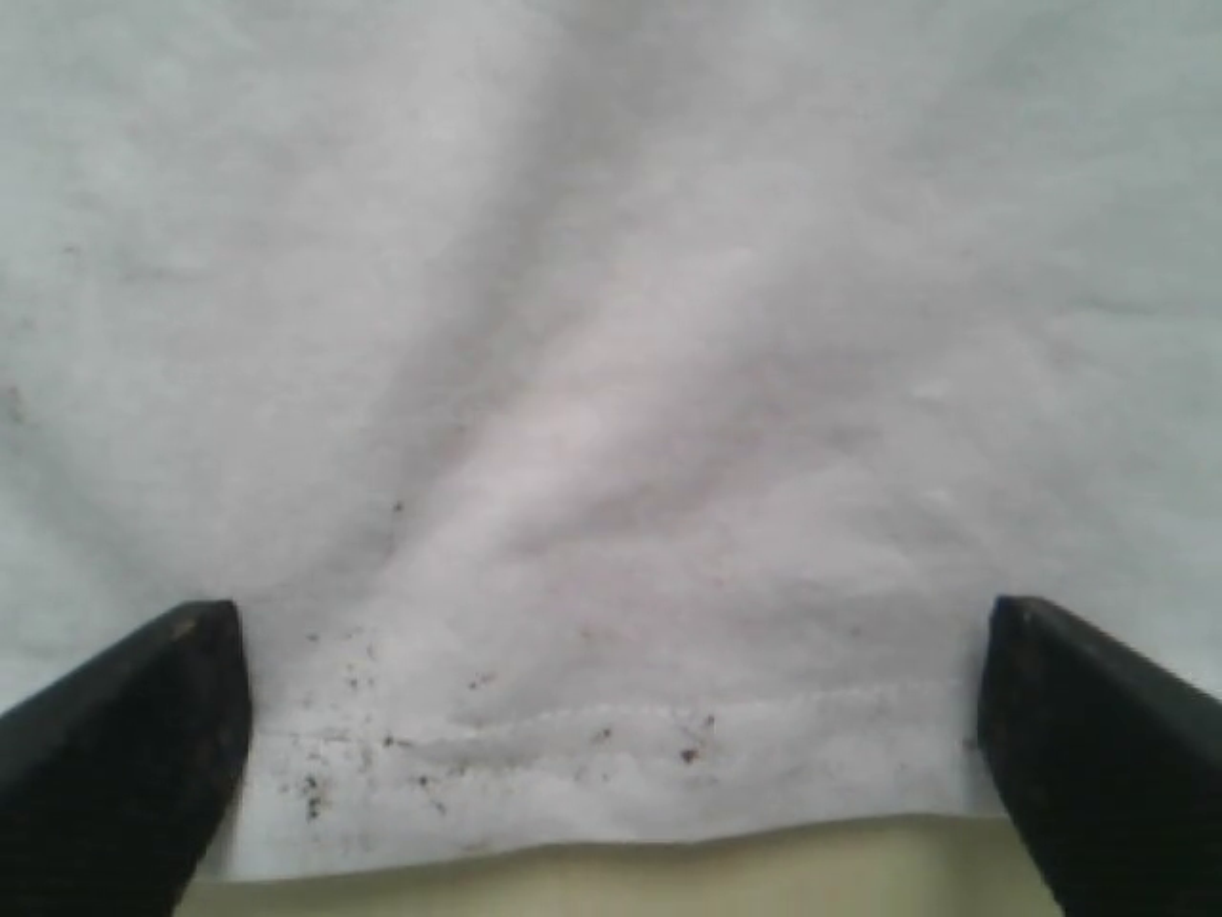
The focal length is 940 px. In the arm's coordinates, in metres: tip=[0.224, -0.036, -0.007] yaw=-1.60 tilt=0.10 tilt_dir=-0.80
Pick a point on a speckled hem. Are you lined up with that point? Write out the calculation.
Speckled hem: at (575, 736)
Going straight down, the gripper lands at: (621, 666)
Gap right in the picture ≈ -0.006 m
Gap up in the picture ≈ -0.008 m
Picture right, in the arm's axes = (cos(yaw), sin(yaw)) = (cos(-1.60), sin(-1.60)) = (-0.029, -1.000)
Picture up, in the arm's axes = (-sin(yaw), cos(yaw)) = (1.000, -0.029)
Move = gap right × picture right + gap up × picture up = -0.006 × (-0.029, -1.000) + (-0.008) × (1.000, -0.029) = (-0.008, 0.006) m
New position = tip + move = (0.224, -0.036) + (-0.008, 0.006) = (0.216, -0.030) m
Length of the move = √((-0.008)² + 0.006²) = 0.010 m
Lined up (within 0.02 m)? 0.010 < 0.02, so yes
